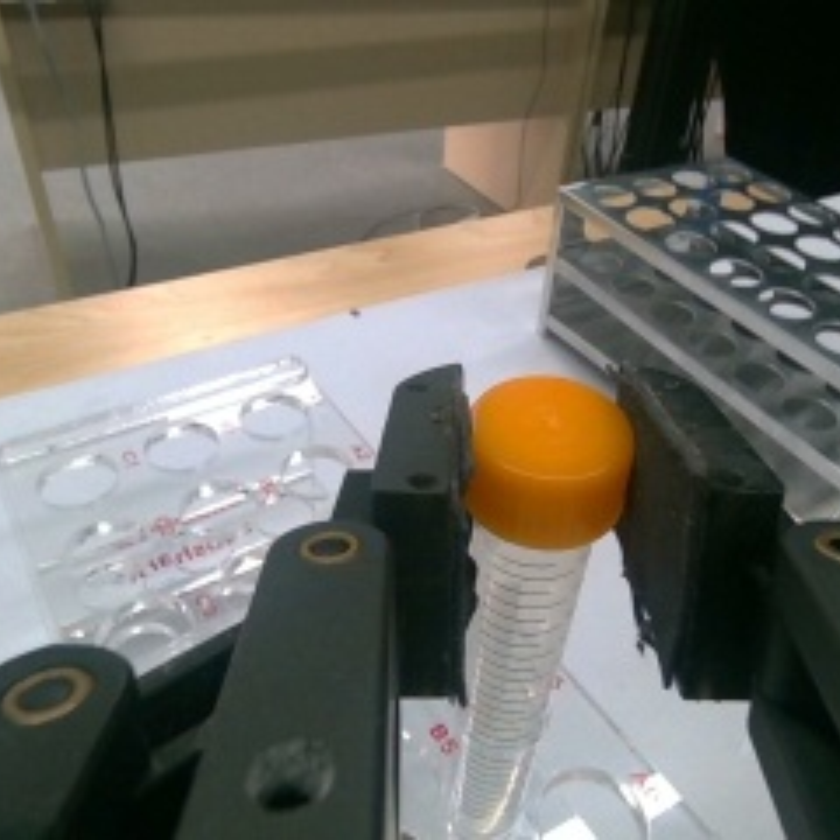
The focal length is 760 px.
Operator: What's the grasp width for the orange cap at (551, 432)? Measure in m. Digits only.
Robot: 0.018
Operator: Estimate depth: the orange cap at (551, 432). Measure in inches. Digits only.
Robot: 3.6
